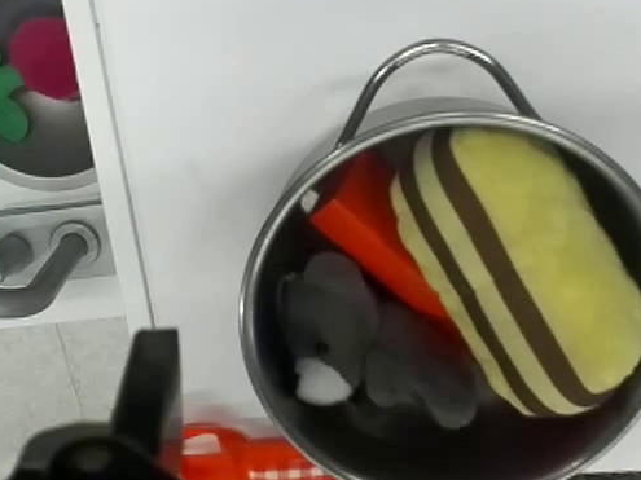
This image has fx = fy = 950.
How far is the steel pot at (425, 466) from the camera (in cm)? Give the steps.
Actual span ~ 12.2 cm
Edge pixels: (299, 171), (615, 441)
Span in pixels = sqrt((615 - 299)**2 + (441 - 171)**2) = 416 px
Depth = focal length * actual span / span in pixels = 950 * 12.2 / 416 = 27.9 cm
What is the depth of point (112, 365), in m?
1.239
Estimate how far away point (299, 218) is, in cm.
29.4
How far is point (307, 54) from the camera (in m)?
0.302
